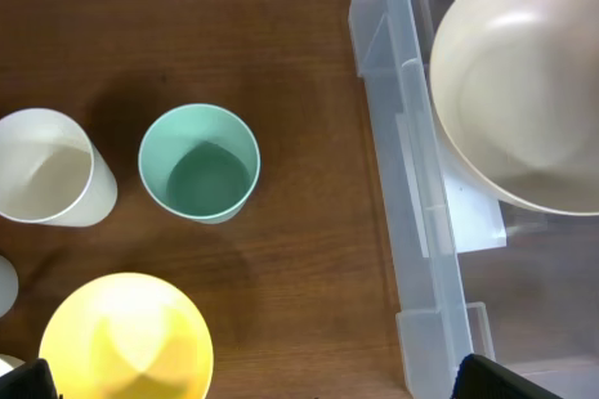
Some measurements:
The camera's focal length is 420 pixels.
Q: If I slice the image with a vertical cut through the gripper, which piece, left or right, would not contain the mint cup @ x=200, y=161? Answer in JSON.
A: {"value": "right"}
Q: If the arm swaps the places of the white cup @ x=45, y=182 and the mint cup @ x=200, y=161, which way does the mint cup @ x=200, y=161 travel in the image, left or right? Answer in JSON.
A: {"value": "left"}
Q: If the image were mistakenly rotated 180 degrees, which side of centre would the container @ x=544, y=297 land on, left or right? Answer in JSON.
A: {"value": "left"}
